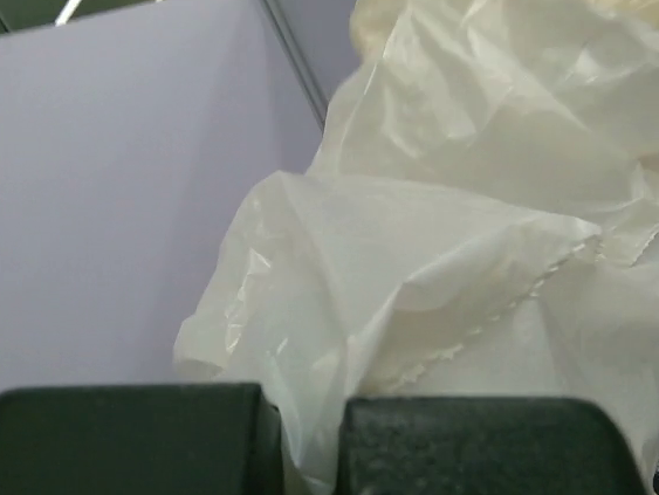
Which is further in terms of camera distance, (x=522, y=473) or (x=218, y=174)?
(x=218, y=174)

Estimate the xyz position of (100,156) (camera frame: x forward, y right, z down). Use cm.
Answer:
(63.5, -32.2, -12.8)

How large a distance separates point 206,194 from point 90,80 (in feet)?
0.736

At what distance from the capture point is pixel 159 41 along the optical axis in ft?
2.294

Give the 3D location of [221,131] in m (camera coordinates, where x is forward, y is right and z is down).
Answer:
(0.751, -0.177, -0.190)

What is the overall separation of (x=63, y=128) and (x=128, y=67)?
0.134 m

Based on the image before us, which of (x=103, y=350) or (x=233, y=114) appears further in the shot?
(x=233, y=114)

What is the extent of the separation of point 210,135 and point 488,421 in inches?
29.94

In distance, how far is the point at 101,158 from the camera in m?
0.636

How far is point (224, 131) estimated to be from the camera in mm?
754

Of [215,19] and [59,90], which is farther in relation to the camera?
[215,19]

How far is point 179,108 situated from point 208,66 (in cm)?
9.5

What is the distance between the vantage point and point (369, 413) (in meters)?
0.033

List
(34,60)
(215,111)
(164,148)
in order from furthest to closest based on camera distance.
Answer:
(215,111) → (164,148) → (34,60)

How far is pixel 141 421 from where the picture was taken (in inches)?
1.26

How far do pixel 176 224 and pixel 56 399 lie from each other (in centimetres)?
69.7

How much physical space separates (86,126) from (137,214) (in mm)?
137

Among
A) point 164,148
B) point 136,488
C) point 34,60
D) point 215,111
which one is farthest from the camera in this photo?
point 215,111

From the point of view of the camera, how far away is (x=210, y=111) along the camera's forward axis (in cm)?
74.2

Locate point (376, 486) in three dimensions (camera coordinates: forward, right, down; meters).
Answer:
(0.030, 0.003, 0.016)

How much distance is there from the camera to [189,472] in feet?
0.098

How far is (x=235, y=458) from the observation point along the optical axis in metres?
0.032

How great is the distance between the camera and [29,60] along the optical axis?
23.28 inches
